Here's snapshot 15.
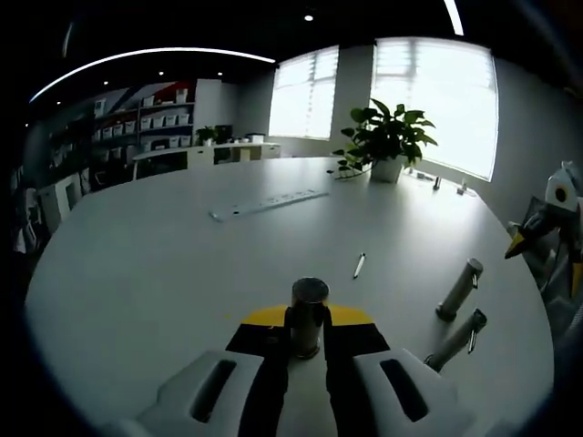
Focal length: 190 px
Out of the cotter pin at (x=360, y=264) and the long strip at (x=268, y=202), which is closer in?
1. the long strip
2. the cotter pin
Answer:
2. the cotter pin
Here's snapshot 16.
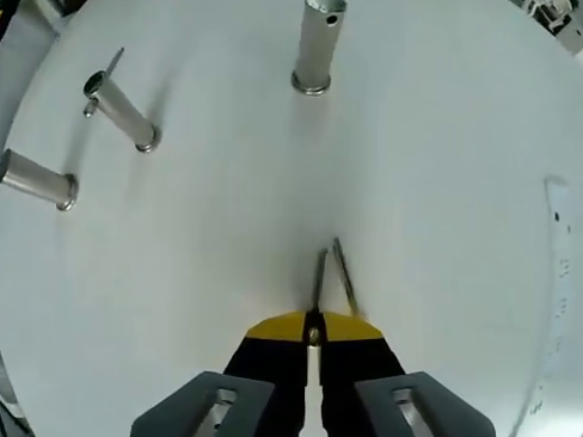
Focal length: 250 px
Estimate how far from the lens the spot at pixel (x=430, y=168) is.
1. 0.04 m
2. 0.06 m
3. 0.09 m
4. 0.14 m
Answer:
4. 0.14 m
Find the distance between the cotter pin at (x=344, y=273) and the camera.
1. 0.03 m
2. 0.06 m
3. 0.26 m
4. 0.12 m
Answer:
4. 0.12 m
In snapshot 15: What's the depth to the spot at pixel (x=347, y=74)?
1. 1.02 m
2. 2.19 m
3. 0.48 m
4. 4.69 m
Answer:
2. 2.19 m
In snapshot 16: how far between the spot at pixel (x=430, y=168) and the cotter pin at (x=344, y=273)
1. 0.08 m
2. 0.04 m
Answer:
1. 0.08 m
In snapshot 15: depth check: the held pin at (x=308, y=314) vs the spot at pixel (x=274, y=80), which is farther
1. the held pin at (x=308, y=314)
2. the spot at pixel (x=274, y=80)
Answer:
2. the spot at pixel (x=274, y=80)
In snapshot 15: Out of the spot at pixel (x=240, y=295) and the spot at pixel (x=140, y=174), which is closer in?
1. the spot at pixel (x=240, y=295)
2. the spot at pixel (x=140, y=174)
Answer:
1. the spot at pixel (x=240, y=295)
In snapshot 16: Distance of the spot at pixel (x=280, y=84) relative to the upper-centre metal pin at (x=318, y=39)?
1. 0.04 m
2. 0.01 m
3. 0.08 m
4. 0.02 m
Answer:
1. 0.04 m
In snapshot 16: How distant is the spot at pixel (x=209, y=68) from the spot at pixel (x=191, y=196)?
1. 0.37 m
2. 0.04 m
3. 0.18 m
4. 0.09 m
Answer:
4. 0.09 m
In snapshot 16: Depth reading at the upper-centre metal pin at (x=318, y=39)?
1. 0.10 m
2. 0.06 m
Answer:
1. 0.10 m
